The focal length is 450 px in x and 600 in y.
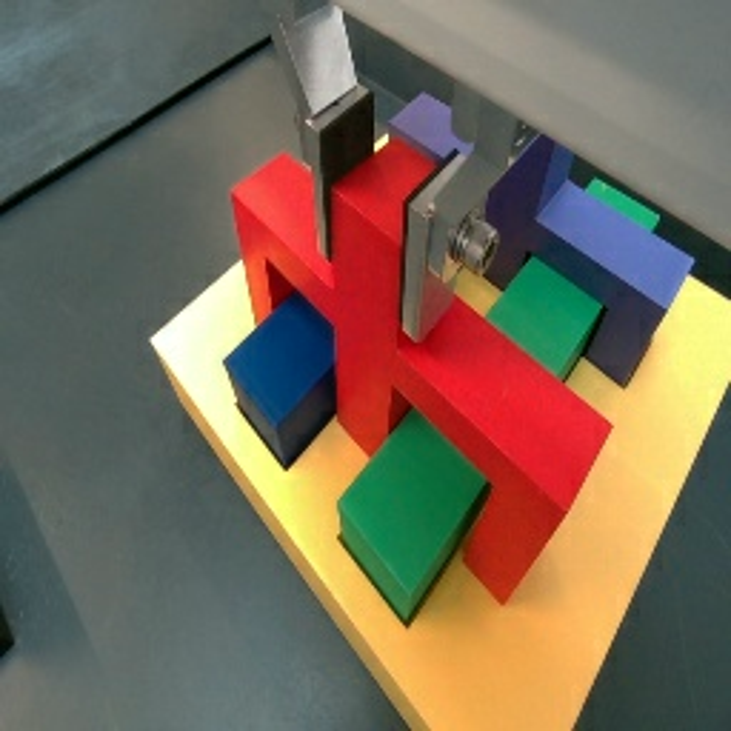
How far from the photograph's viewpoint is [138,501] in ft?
0.845

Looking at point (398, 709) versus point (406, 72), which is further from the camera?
point (406, 72)

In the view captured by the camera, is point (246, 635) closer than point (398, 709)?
No

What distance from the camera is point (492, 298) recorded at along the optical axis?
24.6 centimetres

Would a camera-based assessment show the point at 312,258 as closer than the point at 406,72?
Yes

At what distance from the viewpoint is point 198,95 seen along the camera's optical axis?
1.450 ft

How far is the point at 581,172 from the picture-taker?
0.326 m

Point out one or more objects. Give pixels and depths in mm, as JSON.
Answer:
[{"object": "green block", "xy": [409, 515], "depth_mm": 165}, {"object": "blue block", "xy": [286, 372], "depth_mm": 193}]

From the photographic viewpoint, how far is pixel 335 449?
20.9 centimetres

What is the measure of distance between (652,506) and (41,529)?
31.4 cm

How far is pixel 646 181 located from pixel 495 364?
84 millimetres

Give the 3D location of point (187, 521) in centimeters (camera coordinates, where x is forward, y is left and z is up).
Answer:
(25.1, 9.7, -6.7)

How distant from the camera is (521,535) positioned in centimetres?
14.2

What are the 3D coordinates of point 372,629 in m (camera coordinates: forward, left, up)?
(0.174, -0.006, -0.078)

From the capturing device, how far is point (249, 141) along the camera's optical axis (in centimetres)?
40.6

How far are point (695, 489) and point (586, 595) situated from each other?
0.126 metres

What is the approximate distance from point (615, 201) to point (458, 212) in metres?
0.179

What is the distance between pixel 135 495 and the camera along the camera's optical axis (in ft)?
0.850
